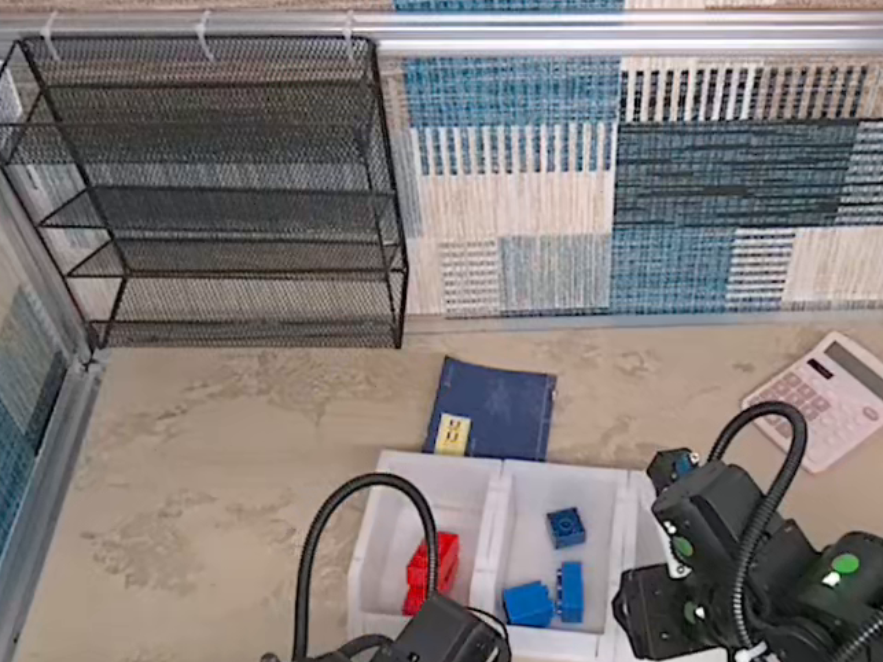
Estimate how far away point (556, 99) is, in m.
1.04
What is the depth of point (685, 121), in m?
1.07
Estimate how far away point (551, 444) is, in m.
1.12
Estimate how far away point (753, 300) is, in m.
1.26
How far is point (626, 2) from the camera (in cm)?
96.0
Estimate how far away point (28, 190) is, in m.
1.10
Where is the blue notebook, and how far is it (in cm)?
(486, 411), 113.2 cm
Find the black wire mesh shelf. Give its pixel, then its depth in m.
(191, 188), 1.118 m
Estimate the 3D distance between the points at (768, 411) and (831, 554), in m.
0.14
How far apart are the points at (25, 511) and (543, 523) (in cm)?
57.1
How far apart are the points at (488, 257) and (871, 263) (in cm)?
44.9
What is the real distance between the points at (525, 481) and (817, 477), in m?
0.31
